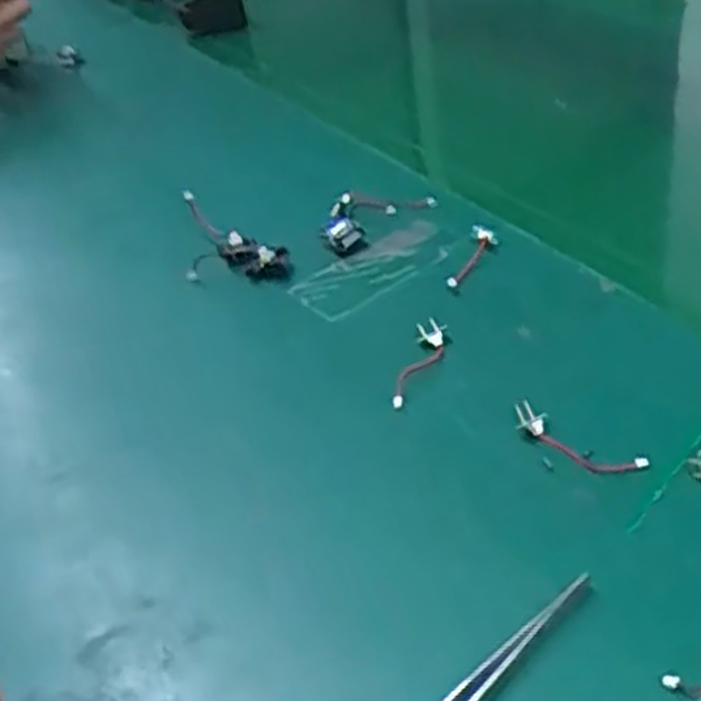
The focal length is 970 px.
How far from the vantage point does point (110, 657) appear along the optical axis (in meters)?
0.366

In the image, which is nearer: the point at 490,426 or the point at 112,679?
the point at 112,679

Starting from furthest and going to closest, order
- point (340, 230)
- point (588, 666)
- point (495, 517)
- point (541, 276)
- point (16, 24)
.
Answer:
point (16, 24) → point (340, 230) → point (541, 276) → point (495, 517) → point (588, 666)

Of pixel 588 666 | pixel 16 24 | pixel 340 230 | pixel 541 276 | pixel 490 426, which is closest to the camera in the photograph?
pixel 588 666

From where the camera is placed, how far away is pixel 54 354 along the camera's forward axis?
1.815 feet

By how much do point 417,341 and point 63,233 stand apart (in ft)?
1.059

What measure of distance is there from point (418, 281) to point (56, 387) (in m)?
0.208

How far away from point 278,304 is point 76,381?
0.117m

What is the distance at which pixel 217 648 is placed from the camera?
0.369m

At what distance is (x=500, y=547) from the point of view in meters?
0.387

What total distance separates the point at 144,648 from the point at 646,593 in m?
0.190

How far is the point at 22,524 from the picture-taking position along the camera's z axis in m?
0.439

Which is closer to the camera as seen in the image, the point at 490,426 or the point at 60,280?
the point at 490,426

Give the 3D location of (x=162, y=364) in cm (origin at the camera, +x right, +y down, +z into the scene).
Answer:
(-10.0, 0.8, 52.6)

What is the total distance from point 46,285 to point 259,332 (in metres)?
0.169

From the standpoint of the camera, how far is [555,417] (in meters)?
0.466

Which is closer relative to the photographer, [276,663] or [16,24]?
[276,663]

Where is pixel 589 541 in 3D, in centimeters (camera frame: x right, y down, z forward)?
(9.5, 7.6, 37.7)

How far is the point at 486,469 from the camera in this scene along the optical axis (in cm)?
42.3

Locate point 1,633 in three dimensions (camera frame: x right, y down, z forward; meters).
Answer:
(-0.134, 0.109, 0.383)

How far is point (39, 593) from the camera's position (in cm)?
40.1

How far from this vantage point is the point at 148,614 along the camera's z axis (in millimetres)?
386

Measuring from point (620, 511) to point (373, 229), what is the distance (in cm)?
28.8
